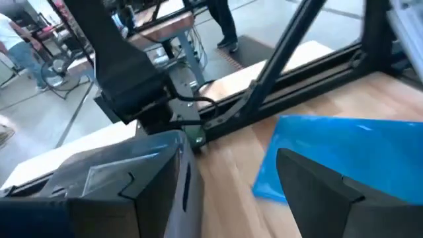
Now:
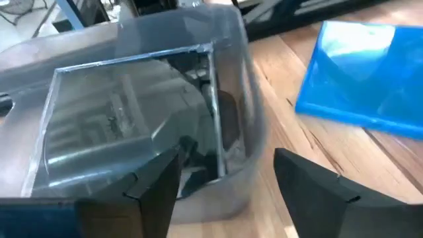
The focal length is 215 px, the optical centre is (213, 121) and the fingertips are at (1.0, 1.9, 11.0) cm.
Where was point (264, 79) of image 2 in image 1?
[234, 165]
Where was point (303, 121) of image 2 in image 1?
[257, 203]
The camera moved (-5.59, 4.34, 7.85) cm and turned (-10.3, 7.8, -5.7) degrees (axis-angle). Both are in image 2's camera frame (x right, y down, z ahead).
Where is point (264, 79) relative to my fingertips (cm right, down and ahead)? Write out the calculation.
In image 1: (234, 165)
Lens distortion: small
With the camera's turn undone = (234, 165) rotated by (10.3, -7.8, 5.7) degrees = (202, 126)
Parallax in x = 202 - 264 = -62 px
Pixels from centre = 202 - 213 = -11 px
Depth = (focal length · move right - pixels from centre · move ahead) / parallax = (215 · (-5.59) - (-11) · 7.85) / (-62) = (-1201.85 - (-86.35)) / (-62) = -1115.5 / (-62) = 18.0 cm
Right of the camera = (x - centre x) · depth / focal length = (264 - 213) · 18.0 / 215 = 4.3 cm
Down from the camera = (y - centre y) · depth / focal length = (79 - 121) · 18.0 / 215 = -3.5 cm
Offset = (right, down, depth) - fingertips = (4.3, -3.5, 18.0) - (1.0, 1.9, 11.0) = (3.3, -5.4, 7.0) cm
Would the fingertips close on that exact spot? no
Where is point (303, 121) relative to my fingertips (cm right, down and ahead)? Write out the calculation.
In image 1: (257, 203)
Lens distortion: small
With the camera's turn undone = (257, 203) rotated by (10.3, -7.8, 5.7) degrees = (220, 162)
Parallax in x = 220 - 303 = -83 px
Pixels from centre = 220 - 213 = 7 px
Depth = (focal length · move right - pixels from centre · move ahead) / parallax = (215 · (-5.59) - 7 · 7.85) / (-83) = (-1201.85 - 54.95) / (-83) = -1256.8 / (-83) = 15.1 cm
Right of the camera = (x - centre x) · depth / focal length = (303 - 213) · 15.1 / 215 = 6.3 cm
Down from the camera = (y - centre y) · depth / focal length = (121 - 121) · 15.1 / 215 = 0.0 cm
Offset = (right, down, depth) - fingertips = (6.3, 0.0, 15.1) - (1.0, 1.9, 11.0) = (5.3, -1.9, 4.1) cm
Would the fingertips close on that exact spot? no
